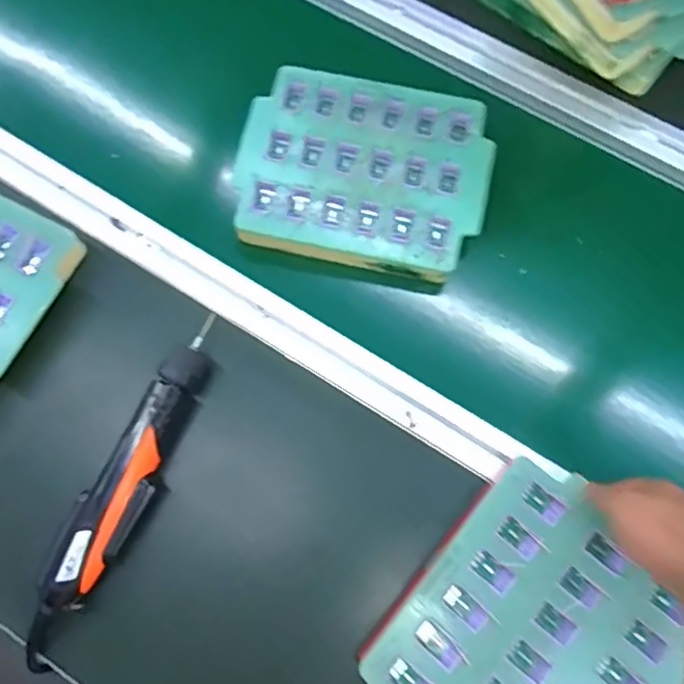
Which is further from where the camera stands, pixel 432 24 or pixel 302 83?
pixel 432 24

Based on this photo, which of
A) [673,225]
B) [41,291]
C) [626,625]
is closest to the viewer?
[626,625]

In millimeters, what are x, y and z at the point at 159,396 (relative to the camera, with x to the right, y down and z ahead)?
(-145, 43, 482)

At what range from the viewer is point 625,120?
59.8 centimetres

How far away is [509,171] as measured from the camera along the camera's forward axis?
1.40m

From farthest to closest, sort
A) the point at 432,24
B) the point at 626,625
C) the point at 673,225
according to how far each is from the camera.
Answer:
the point at 673,225 > the point at 432,24 > the point at 626,625

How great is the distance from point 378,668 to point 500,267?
1241 mm

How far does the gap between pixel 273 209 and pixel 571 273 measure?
108.7 centimetres

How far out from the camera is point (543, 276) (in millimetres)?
1488

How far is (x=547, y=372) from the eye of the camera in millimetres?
1571

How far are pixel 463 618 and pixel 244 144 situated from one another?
45.0cm

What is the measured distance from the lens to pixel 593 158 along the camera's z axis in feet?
4.32

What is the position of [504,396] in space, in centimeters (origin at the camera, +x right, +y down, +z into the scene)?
(44.2, 14.8, 165.9)

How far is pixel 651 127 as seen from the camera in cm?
58.5

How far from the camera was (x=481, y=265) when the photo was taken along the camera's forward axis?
1.55 m

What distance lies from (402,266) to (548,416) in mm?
1181

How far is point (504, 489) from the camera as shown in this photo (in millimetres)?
460

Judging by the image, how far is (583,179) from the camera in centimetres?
134.7

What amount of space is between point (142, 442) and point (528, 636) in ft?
1.05

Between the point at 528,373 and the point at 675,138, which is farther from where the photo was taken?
the point at 528,373

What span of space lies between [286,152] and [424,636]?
1.411 ft

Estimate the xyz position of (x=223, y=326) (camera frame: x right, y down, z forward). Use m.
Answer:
(-0.104, -0.014, 0.532)

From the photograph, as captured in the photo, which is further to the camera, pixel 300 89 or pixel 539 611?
pixel 300 89
